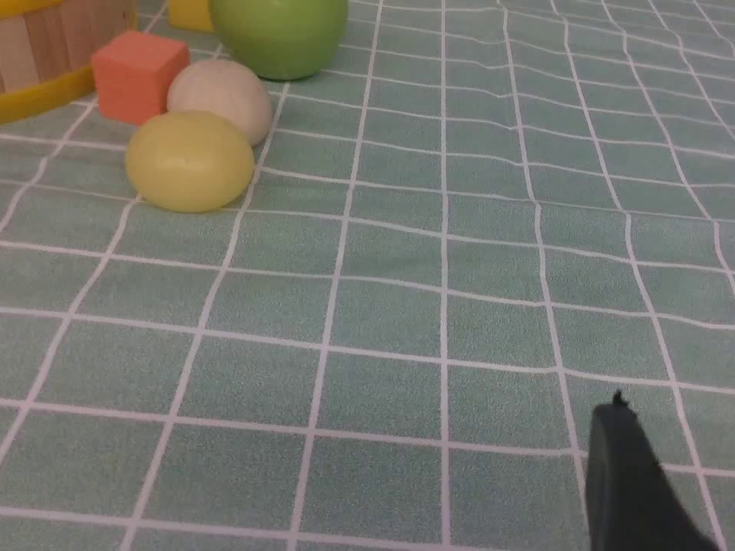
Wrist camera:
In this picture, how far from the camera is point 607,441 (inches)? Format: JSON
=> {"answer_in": 3.7}
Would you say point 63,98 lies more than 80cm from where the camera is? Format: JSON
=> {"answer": false}
